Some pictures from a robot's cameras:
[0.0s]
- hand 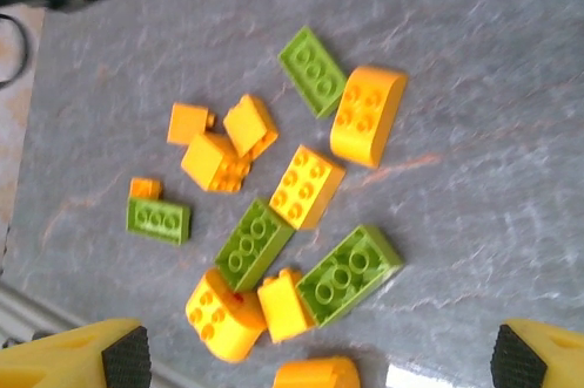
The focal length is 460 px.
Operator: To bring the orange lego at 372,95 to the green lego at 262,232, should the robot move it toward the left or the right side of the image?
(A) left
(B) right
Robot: (A) left
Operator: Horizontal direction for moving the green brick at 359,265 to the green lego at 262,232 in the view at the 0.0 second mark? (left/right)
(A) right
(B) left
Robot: (B) left
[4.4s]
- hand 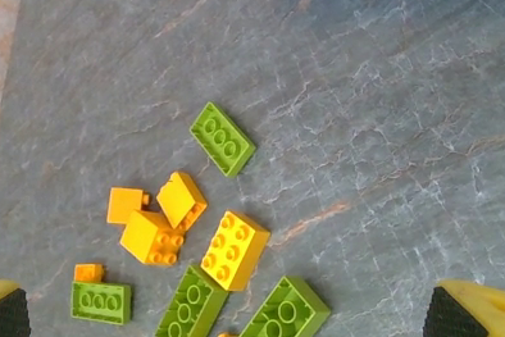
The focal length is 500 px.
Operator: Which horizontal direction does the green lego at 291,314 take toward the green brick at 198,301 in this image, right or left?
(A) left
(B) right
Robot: (A) left
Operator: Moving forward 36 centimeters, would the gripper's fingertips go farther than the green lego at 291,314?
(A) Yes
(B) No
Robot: (A) Yes
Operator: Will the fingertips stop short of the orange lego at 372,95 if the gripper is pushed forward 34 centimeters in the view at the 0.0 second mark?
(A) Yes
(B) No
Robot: (B) No
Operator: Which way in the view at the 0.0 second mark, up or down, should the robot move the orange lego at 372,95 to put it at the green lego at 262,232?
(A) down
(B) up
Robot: (A) down
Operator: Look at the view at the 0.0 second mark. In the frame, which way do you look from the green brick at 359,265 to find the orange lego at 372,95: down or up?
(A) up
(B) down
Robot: (A) up
